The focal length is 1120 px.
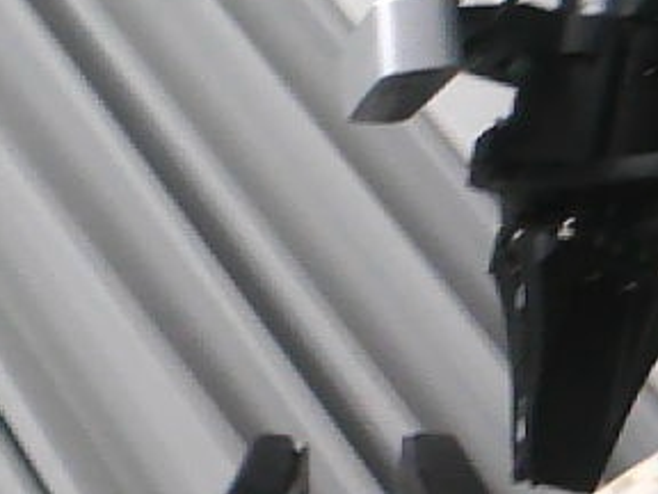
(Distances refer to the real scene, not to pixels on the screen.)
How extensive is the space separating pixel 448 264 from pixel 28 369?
438mm

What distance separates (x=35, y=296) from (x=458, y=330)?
40.4 cm

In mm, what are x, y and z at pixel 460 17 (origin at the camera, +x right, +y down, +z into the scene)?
(40, -69, 337)

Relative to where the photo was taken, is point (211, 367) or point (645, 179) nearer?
point (645, 179)

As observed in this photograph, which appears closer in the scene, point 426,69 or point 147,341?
point 426,69

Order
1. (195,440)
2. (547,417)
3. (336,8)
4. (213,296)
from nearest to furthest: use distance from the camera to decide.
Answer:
(547,417) < (195,440) < (213,296) < (336,8)

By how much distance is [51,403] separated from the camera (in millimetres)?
974

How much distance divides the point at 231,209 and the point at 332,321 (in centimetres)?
14.8

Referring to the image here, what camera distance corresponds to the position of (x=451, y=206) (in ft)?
3.944

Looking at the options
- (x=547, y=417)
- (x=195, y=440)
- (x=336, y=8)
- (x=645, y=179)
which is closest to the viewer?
(x=645, y=179)

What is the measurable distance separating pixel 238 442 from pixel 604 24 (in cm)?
69.7

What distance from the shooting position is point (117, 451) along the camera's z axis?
981mm

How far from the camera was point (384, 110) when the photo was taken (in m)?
0.353

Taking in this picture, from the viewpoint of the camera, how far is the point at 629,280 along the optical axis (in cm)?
33.6

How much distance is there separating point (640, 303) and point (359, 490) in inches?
27.39

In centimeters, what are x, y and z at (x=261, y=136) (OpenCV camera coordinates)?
(-7.1, -11.6, 117.4)

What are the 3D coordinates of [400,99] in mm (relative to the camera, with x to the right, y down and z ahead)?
(22, -46, 348)

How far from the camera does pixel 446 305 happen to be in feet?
3.668

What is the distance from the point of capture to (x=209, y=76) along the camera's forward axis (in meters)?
1.188

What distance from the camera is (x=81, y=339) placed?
100.3 centimetres

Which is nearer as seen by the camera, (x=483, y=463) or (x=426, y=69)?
(x=426, y=69)

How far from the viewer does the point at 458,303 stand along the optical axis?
113.1 centimetres

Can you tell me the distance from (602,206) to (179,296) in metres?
0.757
